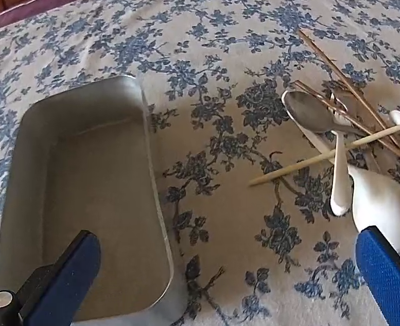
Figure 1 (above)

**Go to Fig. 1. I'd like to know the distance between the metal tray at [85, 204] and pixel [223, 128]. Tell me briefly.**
Approximately 5.6 inches.

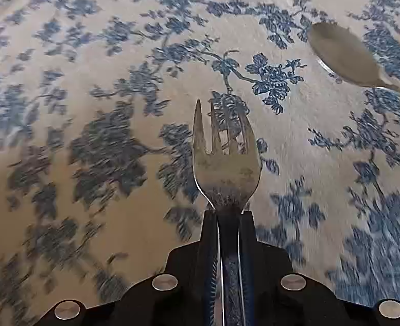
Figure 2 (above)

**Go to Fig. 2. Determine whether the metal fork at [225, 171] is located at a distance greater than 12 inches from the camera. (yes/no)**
No

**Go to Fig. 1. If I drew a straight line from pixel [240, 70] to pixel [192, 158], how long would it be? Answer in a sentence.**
It's about 5.3 inches.

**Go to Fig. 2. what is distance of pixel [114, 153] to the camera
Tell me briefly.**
Close to 7.2 inches.

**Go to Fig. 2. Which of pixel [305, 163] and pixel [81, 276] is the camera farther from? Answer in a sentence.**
That's pixel [305, 163].

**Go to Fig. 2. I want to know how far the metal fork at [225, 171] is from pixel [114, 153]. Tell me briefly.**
Looks like 3.1 inches.

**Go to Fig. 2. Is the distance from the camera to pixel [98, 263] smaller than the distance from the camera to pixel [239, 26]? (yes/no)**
Yes

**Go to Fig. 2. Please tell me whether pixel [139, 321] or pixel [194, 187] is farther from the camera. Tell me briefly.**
Probably pixel [194, 187].

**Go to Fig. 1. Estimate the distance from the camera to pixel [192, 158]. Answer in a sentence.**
It's roughly 10.9 inches from the lens.

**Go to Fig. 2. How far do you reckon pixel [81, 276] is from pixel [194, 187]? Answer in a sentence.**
My estimate is 3.0 inches.

